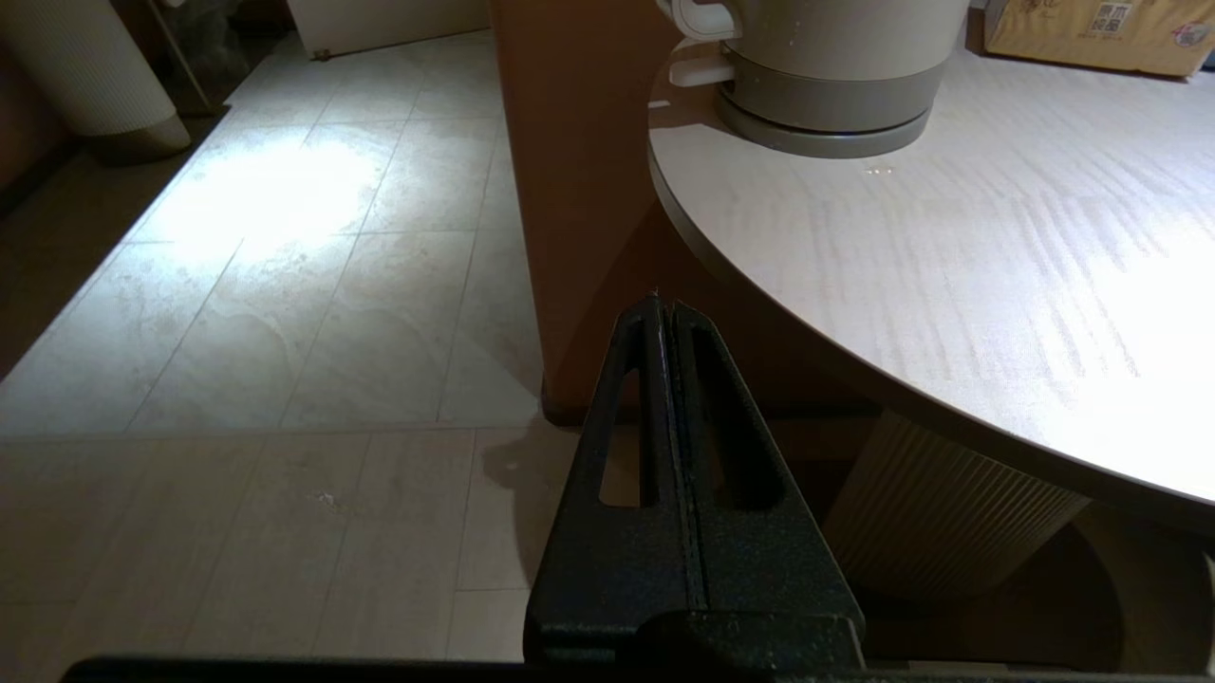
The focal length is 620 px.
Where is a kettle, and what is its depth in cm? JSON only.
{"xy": [829, 67], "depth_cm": 34.0}
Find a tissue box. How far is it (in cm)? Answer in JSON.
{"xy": [1149, 36], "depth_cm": 42.0}
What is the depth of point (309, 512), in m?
0.988
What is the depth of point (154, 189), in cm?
158.2
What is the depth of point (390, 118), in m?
1.788
